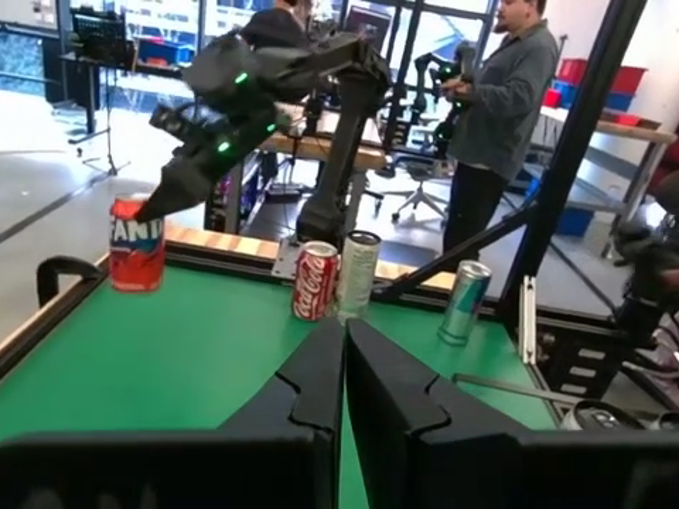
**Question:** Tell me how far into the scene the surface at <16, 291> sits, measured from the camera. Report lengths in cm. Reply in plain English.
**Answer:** The camera is separated from the surface at <16, 291> by 202.3cm.

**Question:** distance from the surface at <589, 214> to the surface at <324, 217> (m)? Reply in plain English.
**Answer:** The estimated distance from the surface at <324, 217> to the surface at <589, 214> is 3.760m.

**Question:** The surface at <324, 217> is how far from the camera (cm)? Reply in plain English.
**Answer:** The surface at <324, 217> is at a depth of 79.4cm.

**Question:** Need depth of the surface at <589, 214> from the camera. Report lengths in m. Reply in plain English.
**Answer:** From the lens, the surface at <589, 214> is about 3.927m away.

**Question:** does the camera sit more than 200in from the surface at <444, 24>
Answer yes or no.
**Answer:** No.

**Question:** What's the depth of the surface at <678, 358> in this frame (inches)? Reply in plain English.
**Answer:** The surface at <678, 358> is at a depth of 86.6in.

